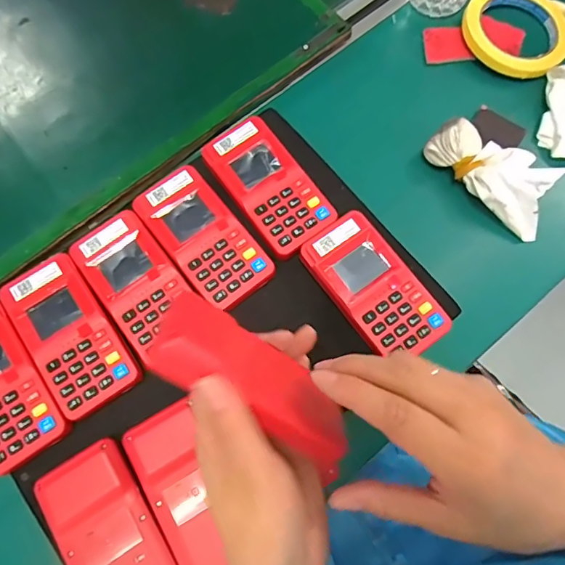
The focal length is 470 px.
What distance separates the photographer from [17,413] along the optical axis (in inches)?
13.62

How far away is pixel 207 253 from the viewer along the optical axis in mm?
380

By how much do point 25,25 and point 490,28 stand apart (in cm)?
46.2

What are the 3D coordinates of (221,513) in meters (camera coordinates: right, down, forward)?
(-0.031, 0.116, 0.237)

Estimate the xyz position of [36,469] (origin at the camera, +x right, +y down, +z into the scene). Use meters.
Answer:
(-0.184, 0.140, 0.353)

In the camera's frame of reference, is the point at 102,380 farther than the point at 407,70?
No

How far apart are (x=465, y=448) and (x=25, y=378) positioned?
308 millimetres

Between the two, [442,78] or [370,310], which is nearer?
[370,310]

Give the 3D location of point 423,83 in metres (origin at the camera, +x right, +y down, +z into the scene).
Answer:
(0.136, -0.192, 0.454)

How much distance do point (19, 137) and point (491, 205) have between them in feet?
1.41

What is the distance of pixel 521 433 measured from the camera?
0.24 metres

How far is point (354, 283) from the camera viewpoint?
14.46 inches

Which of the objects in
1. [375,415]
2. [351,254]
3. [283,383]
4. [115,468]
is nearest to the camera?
[375,415]

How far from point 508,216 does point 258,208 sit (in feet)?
0.69

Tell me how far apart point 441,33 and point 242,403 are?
41.8 cm

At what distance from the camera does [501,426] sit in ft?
0.76

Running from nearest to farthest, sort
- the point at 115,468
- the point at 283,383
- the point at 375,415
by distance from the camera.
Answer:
the point at 375,415 < the point at 283,383 < the point at 115,468

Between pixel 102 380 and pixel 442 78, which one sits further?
pixel 442 78

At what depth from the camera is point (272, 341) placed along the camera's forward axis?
29.8 centimetres

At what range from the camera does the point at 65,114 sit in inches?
17.51

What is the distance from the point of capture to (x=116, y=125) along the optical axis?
0.43 meters

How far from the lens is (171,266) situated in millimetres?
376

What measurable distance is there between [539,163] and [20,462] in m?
0.50
